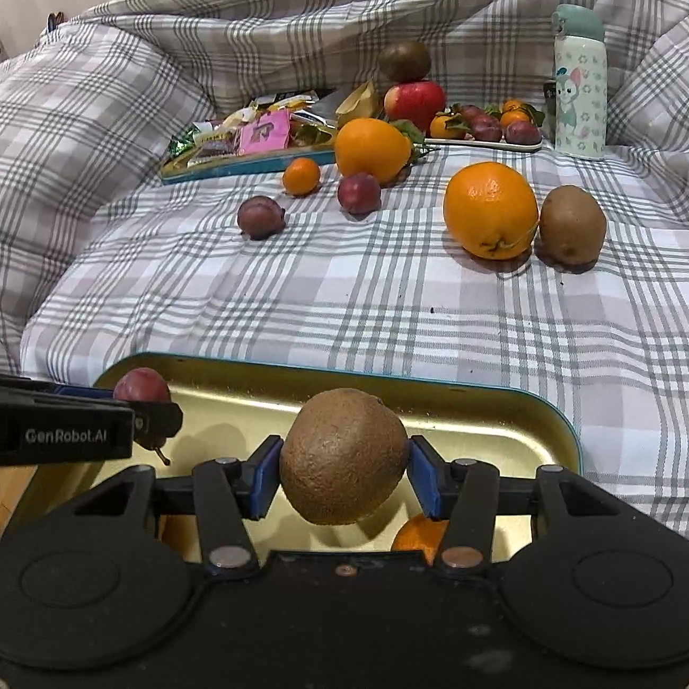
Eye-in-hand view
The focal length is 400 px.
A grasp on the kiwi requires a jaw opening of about 4.0 centimetres.
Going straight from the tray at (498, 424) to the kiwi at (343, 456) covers 11.7 centimetres.
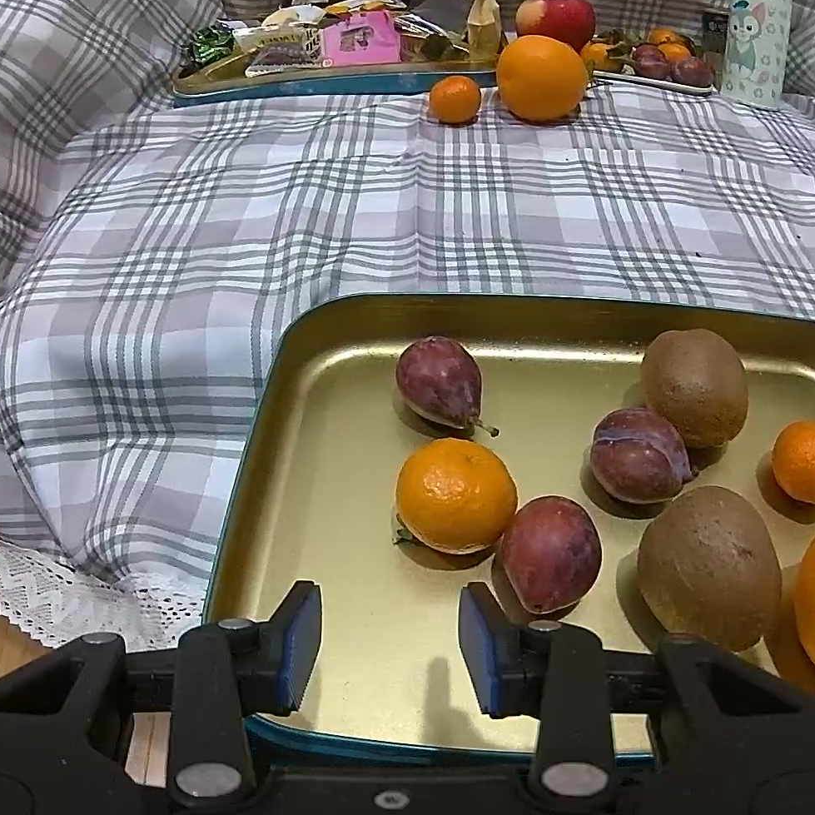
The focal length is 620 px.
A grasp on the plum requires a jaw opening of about 3.7 centimetres.
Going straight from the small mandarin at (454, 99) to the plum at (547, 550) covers 35.3 centimetres.
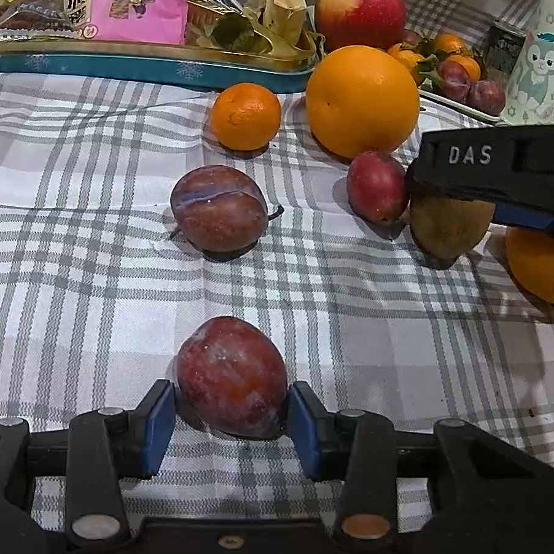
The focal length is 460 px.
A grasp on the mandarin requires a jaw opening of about 3.9 centimetres.
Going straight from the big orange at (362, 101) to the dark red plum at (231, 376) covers 17.6 centimetres.
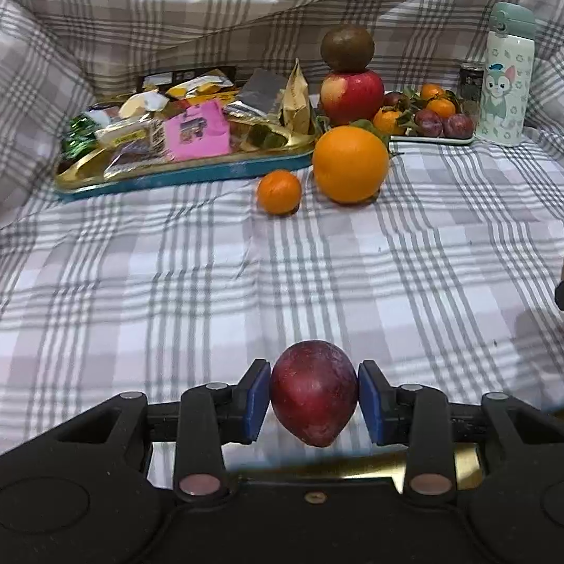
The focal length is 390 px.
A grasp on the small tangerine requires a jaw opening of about 4.1 centimetres.
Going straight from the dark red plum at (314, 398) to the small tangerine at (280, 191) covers 23.2 centimetres.
